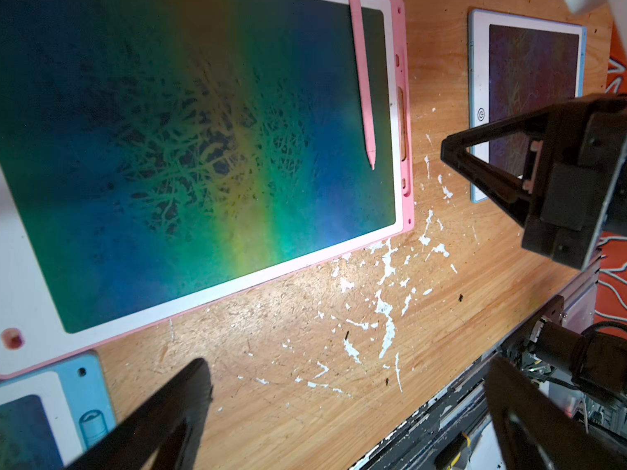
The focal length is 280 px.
> For the next grasp on the tablet seen at [158, 146], shift left or shift right?
Left
> With a tolerance of 2 inches, is the gripper pointed at the pink stylus? Write 1 for yes and 0 for no.
0
> How far does the hand have to reach forward to get level with the tablet seen at [158, 146]?
3.7 inches
> how far ahead along the gripper direction is the pink stylus
7.5 inches
